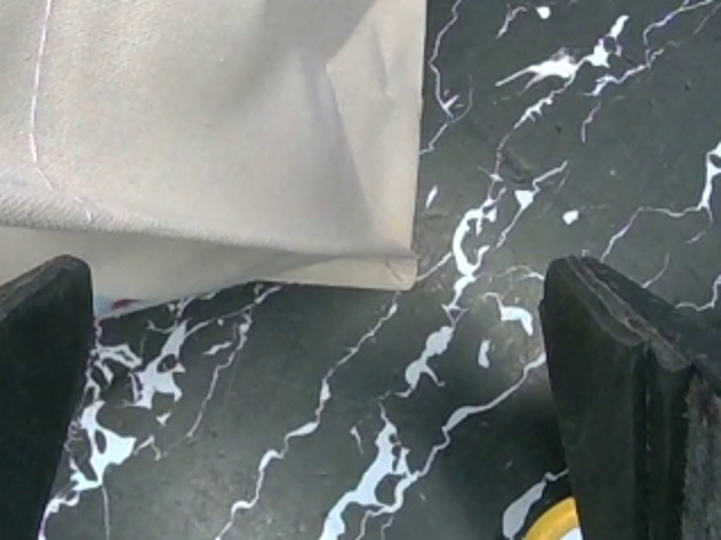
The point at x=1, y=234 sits 0.152 meters from the camera.
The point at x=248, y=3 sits 0.209 meters from the camera.
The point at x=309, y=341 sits 0.384 meters from the camera.
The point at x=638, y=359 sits 0.105 meters from the camera.
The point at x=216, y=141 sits 0.203 meters from the camera.
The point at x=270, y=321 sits 0.385 meters from the camera.
